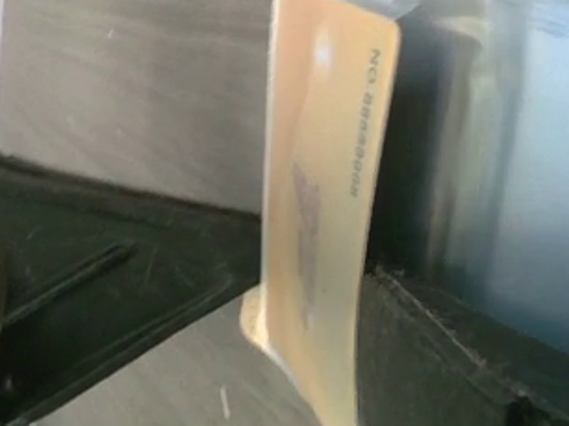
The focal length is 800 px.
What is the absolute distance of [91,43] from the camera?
358mm

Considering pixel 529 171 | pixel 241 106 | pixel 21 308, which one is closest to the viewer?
pixel 529 171

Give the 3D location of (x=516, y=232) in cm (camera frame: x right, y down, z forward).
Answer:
(3.4, 0.3, 12.4)

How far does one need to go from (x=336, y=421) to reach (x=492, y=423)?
0.08 metres

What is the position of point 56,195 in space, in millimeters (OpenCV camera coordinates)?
(-55, -4, 187)

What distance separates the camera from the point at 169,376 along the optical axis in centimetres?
27.1

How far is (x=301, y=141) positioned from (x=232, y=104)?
81mm

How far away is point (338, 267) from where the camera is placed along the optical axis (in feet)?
0.47

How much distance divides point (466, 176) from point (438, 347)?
40 millimetres

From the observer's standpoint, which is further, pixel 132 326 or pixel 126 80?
pixel 126 80

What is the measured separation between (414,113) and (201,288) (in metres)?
0.08

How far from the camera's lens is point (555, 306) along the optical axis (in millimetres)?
119

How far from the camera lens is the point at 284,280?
0.17 meters

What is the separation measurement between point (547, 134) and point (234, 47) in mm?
127

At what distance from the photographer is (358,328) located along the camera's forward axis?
0.14m

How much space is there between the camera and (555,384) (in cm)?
8.6

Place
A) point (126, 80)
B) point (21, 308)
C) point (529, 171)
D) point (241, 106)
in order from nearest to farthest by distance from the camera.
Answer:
1. point (529, 171)
2. point (21, 308)
3. point (241, 106)
4. point (126, 80)

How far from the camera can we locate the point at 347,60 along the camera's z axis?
0.446 ft

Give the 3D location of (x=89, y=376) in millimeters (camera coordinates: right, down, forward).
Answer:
(-47, 39, 189)

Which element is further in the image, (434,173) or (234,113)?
(234,113)

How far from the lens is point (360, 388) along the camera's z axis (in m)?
0.14

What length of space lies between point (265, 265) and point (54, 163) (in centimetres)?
25.9

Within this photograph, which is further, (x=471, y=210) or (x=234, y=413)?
(x=234, y=413)
